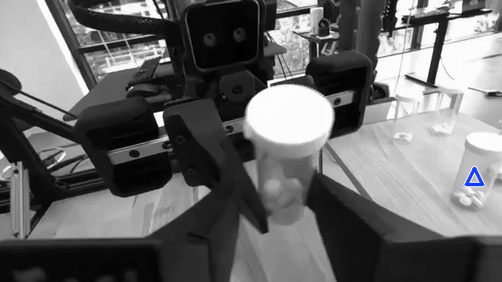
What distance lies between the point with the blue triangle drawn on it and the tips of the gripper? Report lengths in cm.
18.7 cm.
